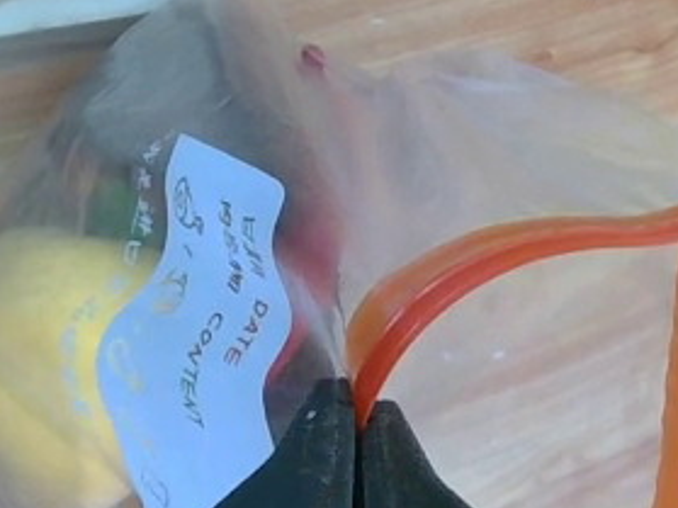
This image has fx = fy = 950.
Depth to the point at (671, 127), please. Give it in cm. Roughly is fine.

47 cm

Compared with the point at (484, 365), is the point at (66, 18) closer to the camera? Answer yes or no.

yes

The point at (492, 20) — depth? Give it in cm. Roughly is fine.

44 cm

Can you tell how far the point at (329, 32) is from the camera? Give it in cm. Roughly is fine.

42 cm

